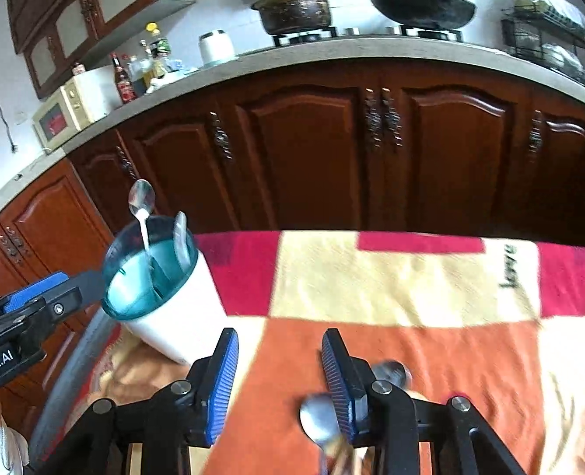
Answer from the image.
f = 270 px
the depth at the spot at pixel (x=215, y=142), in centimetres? 70.4 cm
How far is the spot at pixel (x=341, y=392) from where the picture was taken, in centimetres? 7.8 cm
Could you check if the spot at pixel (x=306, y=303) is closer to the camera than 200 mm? No
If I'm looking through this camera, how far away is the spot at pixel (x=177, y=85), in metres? 0.584 m
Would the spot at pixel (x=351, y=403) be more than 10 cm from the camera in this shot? No
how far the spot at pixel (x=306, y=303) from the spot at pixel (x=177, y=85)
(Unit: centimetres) 63.9 cm
